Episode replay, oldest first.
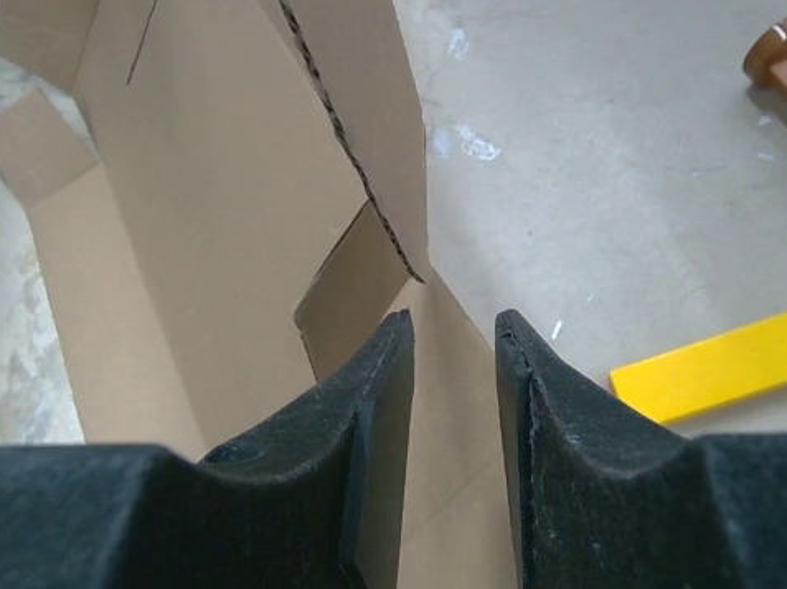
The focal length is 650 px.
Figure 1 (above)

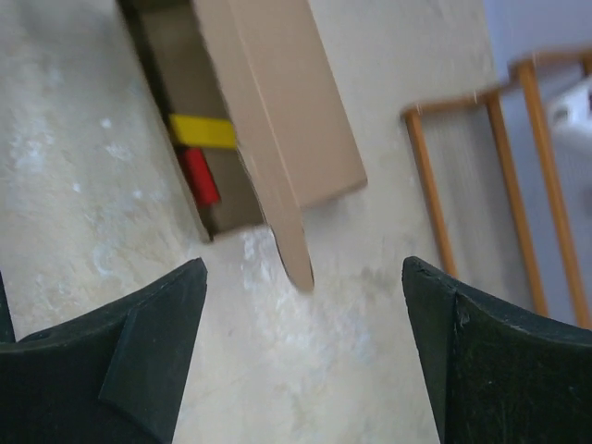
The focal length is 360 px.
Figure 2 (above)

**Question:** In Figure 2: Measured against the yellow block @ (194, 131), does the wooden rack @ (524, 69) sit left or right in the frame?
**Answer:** right

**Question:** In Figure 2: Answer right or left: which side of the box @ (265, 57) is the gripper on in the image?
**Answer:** right

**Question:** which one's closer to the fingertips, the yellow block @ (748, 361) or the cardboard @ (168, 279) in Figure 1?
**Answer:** yellow block

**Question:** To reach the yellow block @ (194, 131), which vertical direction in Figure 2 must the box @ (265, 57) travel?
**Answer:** down

